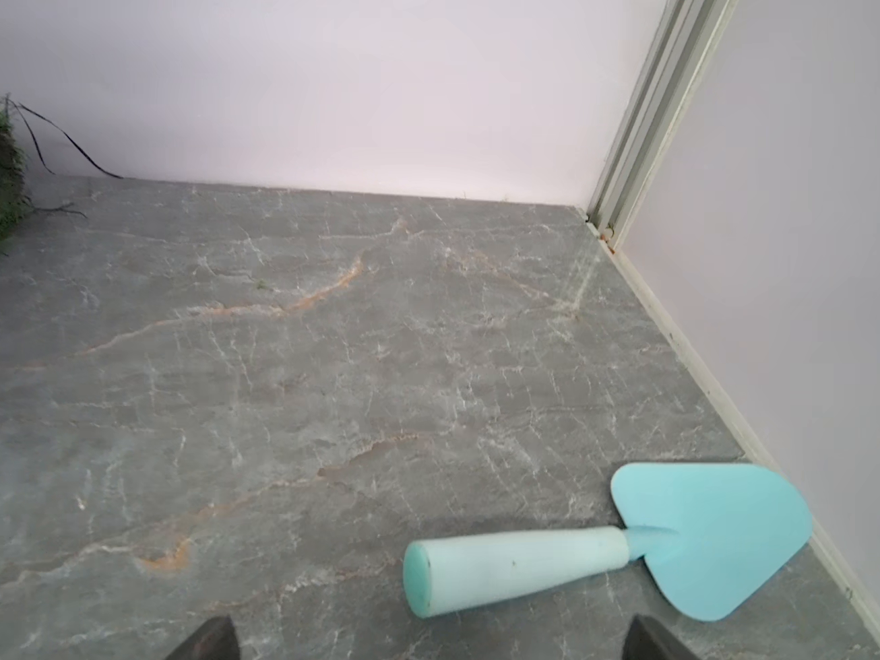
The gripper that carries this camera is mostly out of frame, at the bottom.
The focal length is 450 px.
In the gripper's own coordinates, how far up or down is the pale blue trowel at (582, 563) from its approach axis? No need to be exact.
61 millimetres down
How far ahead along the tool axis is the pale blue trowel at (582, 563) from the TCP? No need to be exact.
81 millimetres
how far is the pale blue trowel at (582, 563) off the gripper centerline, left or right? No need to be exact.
65 millimetres right
